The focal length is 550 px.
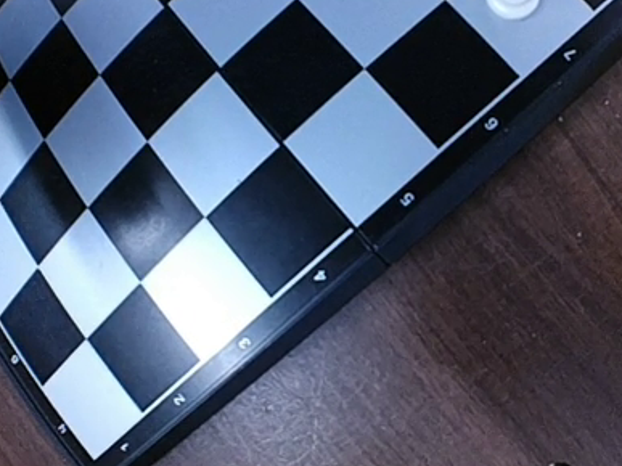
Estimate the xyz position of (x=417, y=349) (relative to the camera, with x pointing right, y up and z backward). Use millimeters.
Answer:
(33, -37, -167)

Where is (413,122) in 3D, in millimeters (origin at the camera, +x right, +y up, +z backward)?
(29, 31, -149)

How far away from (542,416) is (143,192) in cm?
14.6

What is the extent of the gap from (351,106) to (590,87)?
7.6 cm

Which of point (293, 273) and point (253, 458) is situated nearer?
point (293, 273)

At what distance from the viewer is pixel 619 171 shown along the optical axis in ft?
0.490

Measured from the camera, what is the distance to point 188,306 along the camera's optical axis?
0.547 ft

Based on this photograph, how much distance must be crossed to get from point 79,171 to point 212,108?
5.3cm

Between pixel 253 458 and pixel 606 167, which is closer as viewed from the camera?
pixel 606 167

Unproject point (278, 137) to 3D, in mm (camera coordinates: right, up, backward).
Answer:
(-10, 28, -158)

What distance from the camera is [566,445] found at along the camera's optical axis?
6.15 inches

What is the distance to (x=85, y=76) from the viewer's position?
0.568ft

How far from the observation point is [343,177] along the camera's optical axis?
0.154 metres

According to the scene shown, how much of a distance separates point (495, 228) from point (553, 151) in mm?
30

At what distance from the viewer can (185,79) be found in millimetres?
164

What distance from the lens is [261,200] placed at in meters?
0.160

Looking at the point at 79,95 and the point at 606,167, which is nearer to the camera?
the point at 606,167

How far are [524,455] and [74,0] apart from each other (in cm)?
22.1

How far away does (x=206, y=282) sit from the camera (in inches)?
6.49

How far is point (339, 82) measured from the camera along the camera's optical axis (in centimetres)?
15.3

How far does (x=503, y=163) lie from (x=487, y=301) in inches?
1.69
